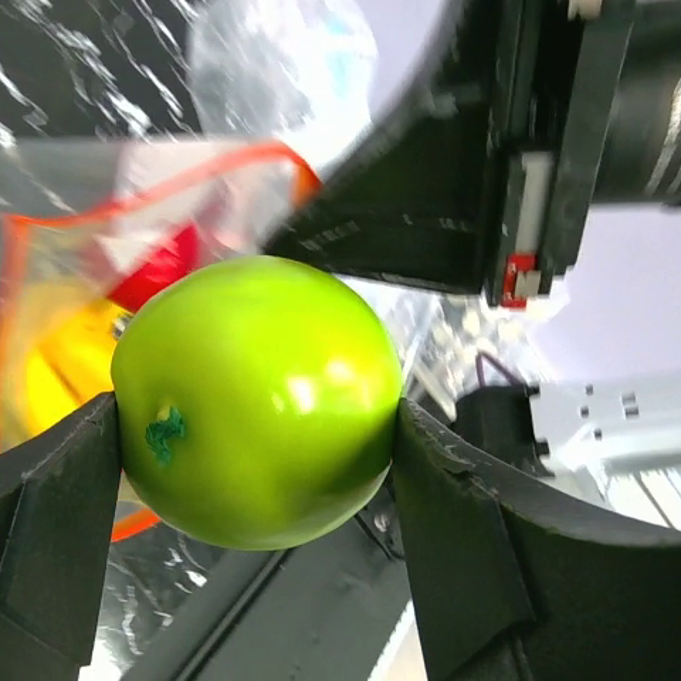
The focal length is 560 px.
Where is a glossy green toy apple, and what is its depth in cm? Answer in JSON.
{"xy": [257, 372], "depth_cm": 11.8}
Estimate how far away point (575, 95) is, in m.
0.13
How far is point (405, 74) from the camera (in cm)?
66.4
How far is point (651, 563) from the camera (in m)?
0.05
